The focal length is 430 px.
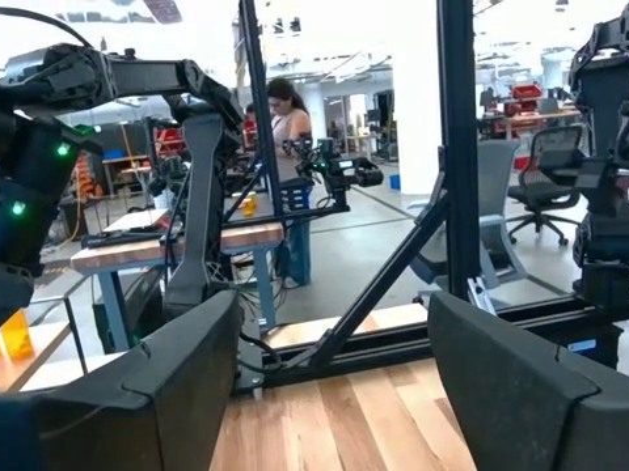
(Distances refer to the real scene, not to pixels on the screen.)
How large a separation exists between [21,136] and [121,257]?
1.283 m

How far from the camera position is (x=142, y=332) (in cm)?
186.2

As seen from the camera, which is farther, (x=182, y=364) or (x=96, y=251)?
(x=96, y=251)

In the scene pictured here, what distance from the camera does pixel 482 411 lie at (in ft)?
0.269

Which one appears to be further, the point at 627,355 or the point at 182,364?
the point at 627,355

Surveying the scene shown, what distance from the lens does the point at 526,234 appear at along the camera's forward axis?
3.839 meters

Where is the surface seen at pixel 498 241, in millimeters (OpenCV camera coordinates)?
(954, 30, 2220)

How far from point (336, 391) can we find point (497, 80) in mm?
5041

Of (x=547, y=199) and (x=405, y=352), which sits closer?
(x=405, y=352)

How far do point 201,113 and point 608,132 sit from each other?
0.547 m

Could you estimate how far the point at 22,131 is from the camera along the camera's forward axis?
0.324 m

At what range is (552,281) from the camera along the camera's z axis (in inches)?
110.65

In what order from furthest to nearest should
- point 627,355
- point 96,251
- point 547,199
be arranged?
point 547,199
point 627,355
point 96,251

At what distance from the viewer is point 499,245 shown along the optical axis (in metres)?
2.232

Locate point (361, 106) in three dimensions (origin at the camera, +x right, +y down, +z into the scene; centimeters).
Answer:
(54.7, -152.8, 504.9)

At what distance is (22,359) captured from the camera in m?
0.427

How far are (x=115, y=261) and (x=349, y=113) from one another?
404.5cm

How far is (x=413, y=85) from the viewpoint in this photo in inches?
191.84

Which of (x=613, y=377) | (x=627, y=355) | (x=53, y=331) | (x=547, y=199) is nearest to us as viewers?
(x=613, y=377)

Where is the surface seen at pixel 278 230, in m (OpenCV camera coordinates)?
(-0.137, -0.017, 1.600)

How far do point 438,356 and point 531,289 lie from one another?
9.812 ft

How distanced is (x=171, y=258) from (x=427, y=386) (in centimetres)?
118.9

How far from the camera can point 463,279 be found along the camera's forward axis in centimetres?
59.0
